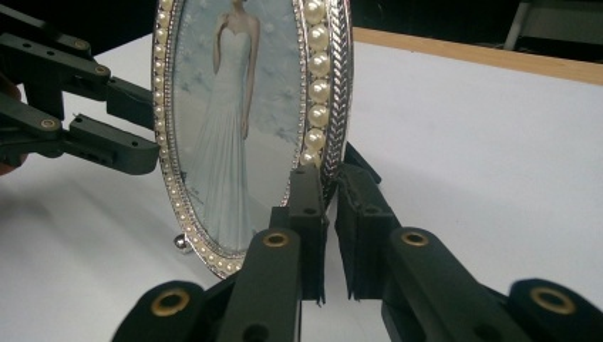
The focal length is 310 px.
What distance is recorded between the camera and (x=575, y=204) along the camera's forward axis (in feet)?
0.643

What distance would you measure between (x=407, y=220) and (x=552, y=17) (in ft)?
5.408

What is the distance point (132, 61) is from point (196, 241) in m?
0.352

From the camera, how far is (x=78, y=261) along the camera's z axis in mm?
193

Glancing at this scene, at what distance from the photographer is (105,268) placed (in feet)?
0.615

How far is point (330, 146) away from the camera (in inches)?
4.20

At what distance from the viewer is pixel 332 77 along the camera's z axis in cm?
10.0

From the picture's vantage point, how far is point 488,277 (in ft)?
0.543

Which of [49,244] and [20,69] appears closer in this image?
[20,69]

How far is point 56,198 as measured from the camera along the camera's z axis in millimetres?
236

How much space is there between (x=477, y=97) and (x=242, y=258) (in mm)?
266

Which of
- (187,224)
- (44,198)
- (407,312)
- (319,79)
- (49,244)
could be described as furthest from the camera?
(44,198)

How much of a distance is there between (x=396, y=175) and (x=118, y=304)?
0.631 ft

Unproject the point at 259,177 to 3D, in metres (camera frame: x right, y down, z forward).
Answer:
(-0.019, 0.003, 0.141)

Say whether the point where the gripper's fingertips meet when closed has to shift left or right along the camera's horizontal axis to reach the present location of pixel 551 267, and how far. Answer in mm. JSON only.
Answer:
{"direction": "right", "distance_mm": 127}

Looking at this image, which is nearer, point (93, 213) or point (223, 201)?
point (223, 201)

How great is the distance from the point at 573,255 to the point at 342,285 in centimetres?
13.0

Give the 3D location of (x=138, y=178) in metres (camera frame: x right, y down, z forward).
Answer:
(-0.129, 0.006, 0.246)

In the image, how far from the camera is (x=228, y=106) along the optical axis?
5.99 inches

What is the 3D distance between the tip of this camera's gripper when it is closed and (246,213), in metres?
0.052

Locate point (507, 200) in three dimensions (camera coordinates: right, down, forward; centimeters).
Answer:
(13.6, 1.9, 20.2)

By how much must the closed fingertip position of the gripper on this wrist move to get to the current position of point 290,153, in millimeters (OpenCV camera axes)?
(-13, -13, 9)

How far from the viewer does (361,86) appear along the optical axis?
1.062ft

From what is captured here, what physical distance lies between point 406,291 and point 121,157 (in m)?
0.156

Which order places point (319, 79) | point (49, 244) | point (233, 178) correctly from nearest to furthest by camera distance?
point (319, 79)
point (233, 178)
point (49, 244)

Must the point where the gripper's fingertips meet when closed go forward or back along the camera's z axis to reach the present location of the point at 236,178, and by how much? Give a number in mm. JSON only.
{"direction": "forward", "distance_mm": 41}
